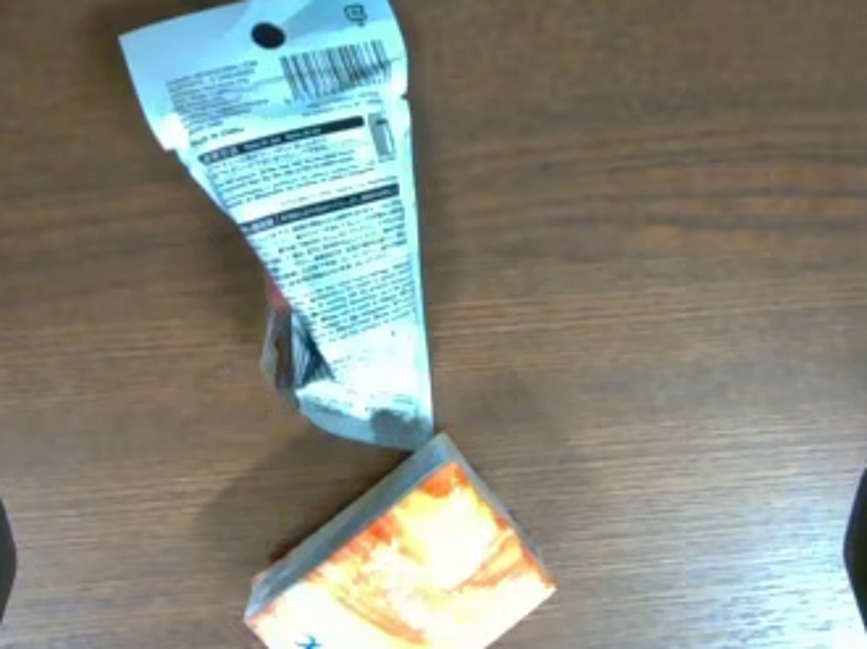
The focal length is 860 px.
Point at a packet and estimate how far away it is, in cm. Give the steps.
Pixel: (271, 74)
Endpoints: (249, 0), (386, 445)
Apparent size = sqrt((386 - 249)^2 + (445 - 0)^2) = 466 px
Real size: about 13.7 cm
Depth = focal length * real size / apparent size = 860 * 13.7 / 466 = 25.3 cm
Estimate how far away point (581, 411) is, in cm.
27.0
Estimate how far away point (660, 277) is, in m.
0.271
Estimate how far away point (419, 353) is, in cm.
25.3
